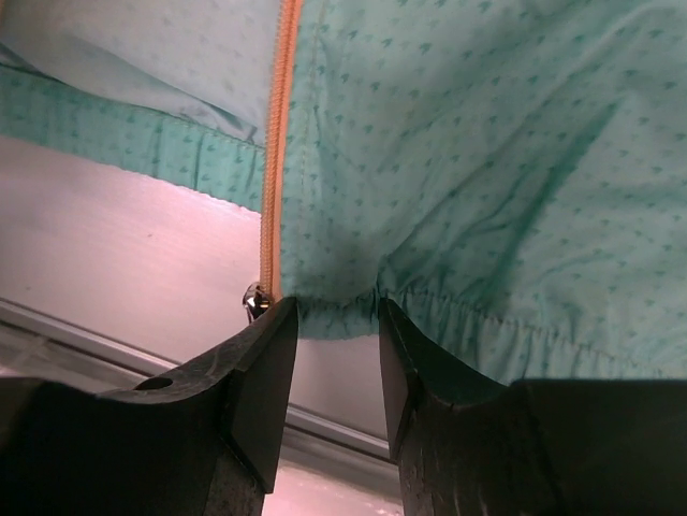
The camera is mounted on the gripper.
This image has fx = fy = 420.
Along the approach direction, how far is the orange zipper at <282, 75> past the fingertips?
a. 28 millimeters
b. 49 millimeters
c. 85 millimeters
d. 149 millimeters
a

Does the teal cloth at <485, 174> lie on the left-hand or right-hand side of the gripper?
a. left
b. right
b

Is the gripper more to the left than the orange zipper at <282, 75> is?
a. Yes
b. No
b

